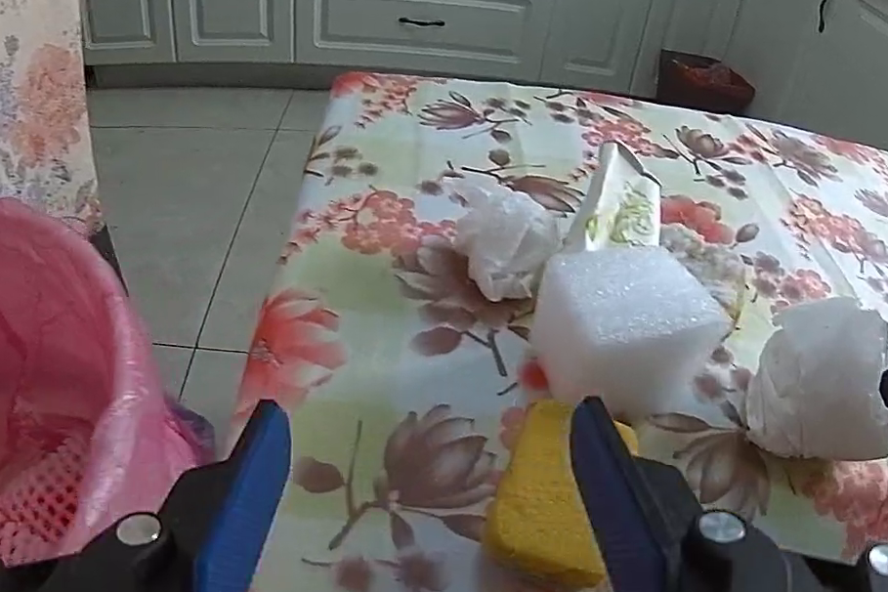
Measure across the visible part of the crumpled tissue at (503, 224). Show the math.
Actual size ≈ 5.1 cm
Edges: (473, 281), (521, 192)
Apparent size = √((521 − 473)² + (281 − 192)²) = 101 px
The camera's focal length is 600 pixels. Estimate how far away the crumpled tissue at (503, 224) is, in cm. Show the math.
Depth = focal length × actual size ÷ apparent size = 600 × 5.1 ÷ 101 = 30.3 cm
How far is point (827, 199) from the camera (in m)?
0.441
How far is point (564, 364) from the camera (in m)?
0.244
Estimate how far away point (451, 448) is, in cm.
24.7
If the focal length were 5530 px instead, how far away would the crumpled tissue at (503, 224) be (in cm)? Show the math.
Depth = focal length × actual size ÷ apparent size = 5530 × 5.1 ÷ 101 = 279.2 cm
